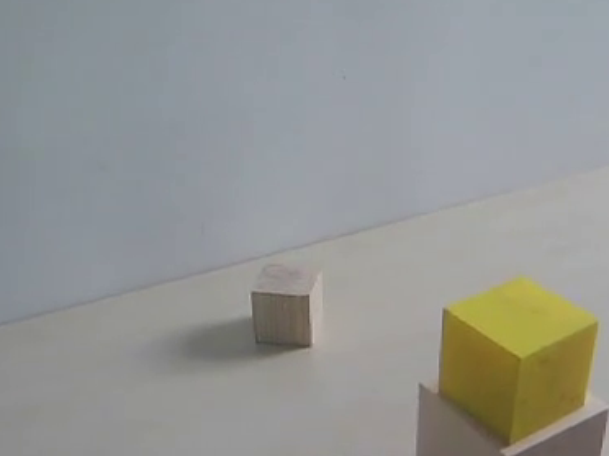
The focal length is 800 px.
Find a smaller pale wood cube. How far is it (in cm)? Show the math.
Position in the image: (287, 290)
Edge pixels: (286, 265), (286, 345)
Span in pixels = 345 - 265 = 80 px
Real span ~ 6.7 cm
Distance from the camera = focal length * real span / span in pixels = 800 * 6.7 / 80 = 67.0 cm
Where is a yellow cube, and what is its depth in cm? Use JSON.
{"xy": [516, 355], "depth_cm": 41.0}
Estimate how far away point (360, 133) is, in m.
0.794
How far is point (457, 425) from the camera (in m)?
0.467
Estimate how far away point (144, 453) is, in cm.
55.9
